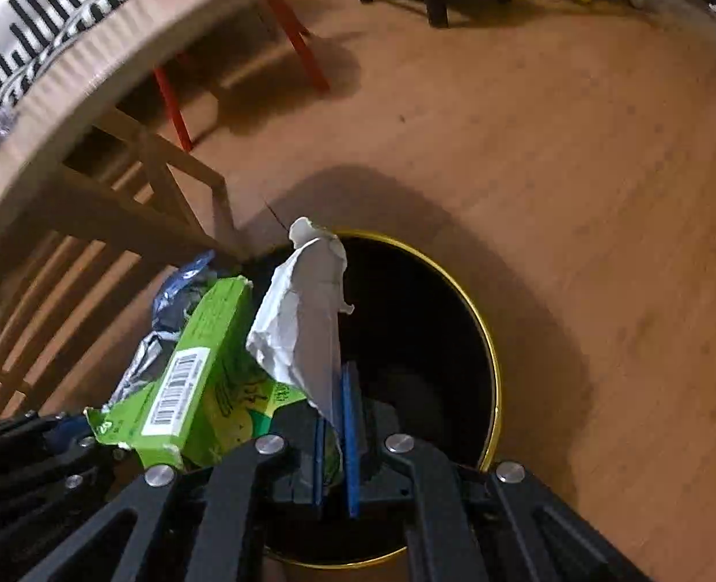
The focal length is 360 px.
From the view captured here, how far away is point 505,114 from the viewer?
2.077 feet

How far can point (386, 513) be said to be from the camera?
0.224 feet

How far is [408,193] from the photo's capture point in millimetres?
610

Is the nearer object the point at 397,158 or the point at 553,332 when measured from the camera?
the point at 553,332

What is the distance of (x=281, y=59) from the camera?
0.907m

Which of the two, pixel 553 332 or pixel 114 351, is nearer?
pixel 553 332

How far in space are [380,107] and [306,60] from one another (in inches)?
9.29

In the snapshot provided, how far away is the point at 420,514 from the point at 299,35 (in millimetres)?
952

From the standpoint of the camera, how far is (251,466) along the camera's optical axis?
71 millimetres

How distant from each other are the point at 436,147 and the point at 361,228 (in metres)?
0.227

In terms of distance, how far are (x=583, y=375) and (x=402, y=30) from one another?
39.35 inches

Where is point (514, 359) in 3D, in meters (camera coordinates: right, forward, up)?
(0.228, 0.472, -0.098)

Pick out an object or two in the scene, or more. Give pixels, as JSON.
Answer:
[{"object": "torn green carton", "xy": [205, 373]}]

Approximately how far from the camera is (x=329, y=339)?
0.414 ft

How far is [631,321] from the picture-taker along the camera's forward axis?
0.439 meters

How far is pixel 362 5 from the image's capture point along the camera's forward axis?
968mm

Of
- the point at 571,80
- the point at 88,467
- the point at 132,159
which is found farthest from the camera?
the point at 571,80

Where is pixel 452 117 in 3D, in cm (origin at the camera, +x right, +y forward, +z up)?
(20.2, 65.9, 36.0)
